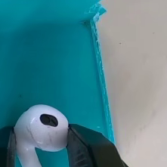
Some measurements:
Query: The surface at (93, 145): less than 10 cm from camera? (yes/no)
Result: Yes
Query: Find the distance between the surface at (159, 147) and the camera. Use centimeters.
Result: 13.3 cm, roughly.
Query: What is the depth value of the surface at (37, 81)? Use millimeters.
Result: Estimated at 115 mm.
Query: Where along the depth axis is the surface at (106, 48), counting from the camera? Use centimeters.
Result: Depth: 12.6 cm.
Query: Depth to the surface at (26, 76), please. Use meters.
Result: 0.114 m from the camera.
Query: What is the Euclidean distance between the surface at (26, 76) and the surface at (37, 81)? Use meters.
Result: Approximately 0.004 m.
